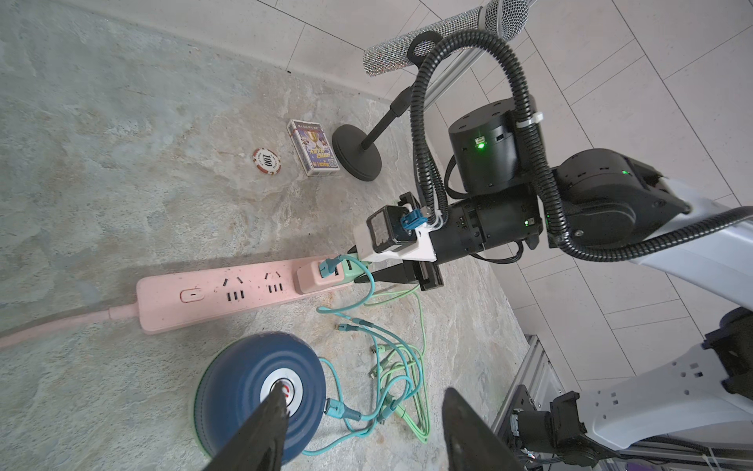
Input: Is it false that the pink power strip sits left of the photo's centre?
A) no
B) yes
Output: A
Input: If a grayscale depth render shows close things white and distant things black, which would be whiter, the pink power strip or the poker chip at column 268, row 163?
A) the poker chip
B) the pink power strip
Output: B
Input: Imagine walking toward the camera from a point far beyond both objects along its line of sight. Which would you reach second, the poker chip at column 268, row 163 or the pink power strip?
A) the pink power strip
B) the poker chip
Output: A
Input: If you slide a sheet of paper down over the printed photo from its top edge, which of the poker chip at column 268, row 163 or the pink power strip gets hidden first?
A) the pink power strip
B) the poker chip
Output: B
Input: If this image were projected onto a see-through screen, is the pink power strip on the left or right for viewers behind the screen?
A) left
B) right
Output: B
